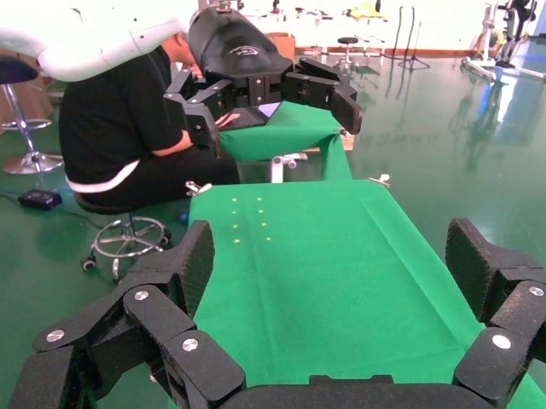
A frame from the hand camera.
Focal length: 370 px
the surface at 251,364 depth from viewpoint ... 62.1 cm
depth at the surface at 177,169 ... 141.6 cm
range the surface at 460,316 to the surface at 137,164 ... 115.7 cm
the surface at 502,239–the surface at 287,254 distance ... 166.8 cm
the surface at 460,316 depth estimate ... 67.4 cm
